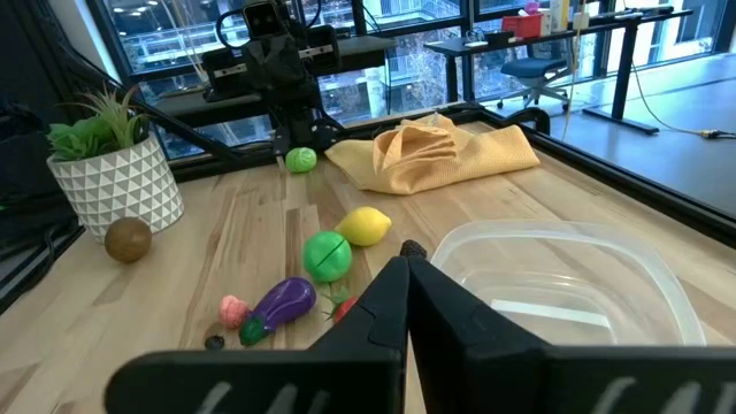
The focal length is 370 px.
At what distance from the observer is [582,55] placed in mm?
3811

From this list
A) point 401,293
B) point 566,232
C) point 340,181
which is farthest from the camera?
point 340,181

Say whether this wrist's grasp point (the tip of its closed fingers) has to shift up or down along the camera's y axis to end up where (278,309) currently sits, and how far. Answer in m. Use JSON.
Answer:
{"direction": "down", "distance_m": 0.069}

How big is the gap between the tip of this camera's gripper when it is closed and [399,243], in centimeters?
31.7

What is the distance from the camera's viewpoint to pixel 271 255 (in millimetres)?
440

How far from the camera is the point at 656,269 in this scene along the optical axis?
1.068ft

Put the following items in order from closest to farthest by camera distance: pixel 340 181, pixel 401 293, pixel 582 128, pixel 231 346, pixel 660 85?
1. pixel 401 293
2. pixel 231 346
3. pixel 340 181
4. pixel 582 128
5. pixel 660 85

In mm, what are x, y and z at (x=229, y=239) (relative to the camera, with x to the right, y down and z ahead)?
(-191, 39, 490)

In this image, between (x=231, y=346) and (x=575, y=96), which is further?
(x=575, y=96)

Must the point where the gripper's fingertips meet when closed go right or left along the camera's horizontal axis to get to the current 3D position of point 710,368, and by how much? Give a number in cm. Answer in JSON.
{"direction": "right", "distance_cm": 2.1}

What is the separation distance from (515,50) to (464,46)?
1.31m

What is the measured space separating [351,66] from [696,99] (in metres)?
4.04

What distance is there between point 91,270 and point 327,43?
439mm

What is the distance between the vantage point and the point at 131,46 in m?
2.99

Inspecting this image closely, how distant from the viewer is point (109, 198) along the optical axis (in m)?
0.48

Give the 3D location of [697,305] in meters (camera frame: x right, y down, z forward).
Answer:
(0.249, 0.074, 0.285)

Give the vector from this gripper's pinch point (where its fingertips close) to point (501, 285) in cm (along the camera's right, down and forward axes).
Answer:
(10.4, 5.0, 22.7)

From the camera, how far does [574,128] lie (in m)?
3.51

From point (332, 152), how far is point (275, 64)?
0.749 ft

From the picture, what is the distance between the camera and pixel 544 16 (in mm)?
2430

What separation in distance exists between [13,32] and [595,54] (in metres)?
4.50

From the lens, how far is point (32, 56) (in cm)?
58.2

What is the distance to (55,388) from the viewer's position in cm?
30.8

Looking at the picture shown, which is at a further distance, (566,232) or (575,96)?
(575,96)

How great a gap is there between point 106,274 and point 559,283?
51.3cm

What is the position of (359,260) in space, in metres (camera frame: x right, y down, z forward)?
(-0.016, 0.055, 0.407)

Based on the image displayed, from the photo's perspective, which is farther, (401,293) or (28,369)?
(28,369)
